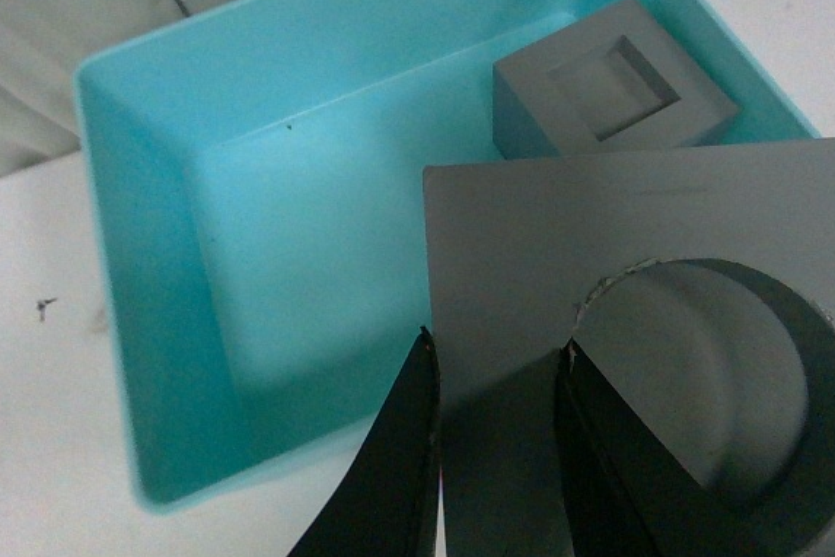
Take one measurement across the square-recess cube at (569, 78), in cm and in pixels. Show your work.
True span ≈ 10.3 cm
Edge pixels: (494, 84), (699, 68)
Apparent span = √((699 − 494)² + (84 − 68)²) = 206 px
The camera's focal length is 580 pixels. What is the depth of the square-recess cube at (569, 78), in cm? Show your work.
Depth = focal length × true span ÷ apparent span = 580 × 10.3 ÷ 206 = 29.0 cm
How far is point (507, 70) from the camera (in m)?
0.30
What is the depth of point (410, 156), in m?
0.38
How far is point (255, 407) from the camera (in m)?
0.32
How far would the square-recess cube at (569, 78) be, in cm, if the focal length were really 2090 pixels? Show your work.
Depth = focal length × true span ÷ apparent span = 2090 × 10.3 ÷ 206 = 104.5 cm
